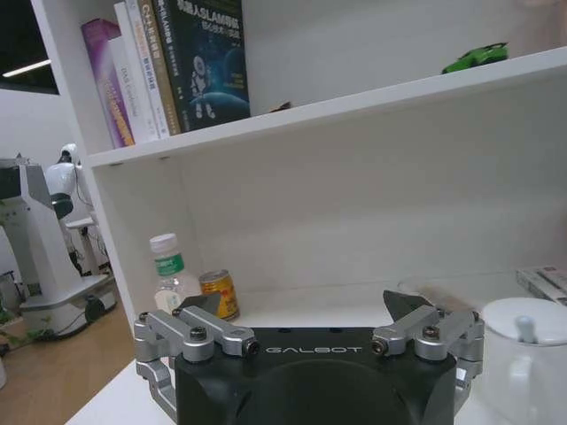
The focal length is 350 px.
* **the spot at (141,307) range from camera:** 59.1 centimeters
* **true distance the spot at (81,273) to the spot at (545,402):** 390.4 centimeters
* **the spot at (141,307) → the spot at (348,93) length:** 52.7 centimeters
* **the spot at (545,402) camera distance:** 30.7 centimeters
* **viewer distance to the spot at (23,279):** 248.8 centimeters
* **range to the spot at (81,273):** 346.5 centimeters
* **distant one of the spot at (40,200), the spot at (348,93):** The spot at (40,200)
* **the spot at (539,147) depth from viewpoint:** 57.4 centimeters
